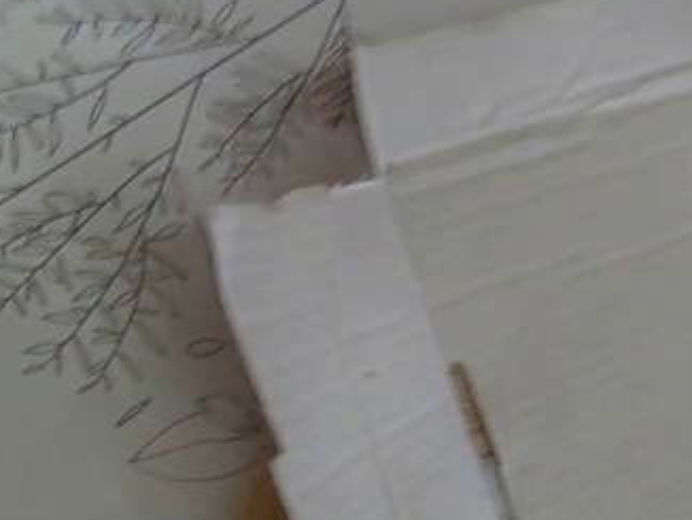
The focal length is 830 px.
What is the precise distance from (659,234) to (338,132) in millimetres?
82

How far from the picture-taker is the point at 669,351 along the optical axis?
195 mm

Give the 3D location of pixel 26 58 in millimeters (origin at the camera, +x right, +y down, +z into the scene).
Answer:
(-62, -39, 169)

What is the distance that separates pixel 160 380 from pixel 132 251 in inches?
1.04

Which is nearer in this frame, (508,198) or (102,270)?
(102,270)

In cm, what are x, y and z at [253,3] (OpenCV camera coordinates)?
(-1.9, -5.4, 18.1)

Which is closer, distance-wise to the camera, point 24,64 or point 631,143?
point 24,64

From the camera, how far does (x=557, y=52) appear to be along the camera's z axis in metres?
0.198

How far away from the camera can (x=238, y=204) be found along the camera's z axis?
0.173 m

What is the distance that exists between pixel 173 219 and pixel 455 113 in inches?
2.65

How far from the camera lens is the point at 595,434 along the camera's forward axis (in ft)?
0.614

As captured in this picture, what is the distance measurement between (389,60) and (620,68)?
0.059 meters

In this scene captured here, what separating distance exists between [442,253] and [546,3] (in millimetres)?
67

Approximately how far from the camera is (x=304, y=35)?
0.183m

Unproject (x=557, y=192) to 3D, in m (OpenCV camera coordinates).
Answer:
(0.050, -0.016, 0.193)

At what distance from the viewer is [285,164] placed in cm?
17.8

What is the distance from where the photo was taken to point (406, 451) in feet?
0.575

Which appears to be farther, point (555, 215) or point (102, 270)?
point (555, 215)

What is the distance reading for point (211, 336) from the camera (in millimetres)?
170

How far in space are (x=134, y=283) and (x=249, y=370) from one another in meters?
0.029

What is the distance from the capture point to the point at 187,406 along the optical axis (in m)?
0.167
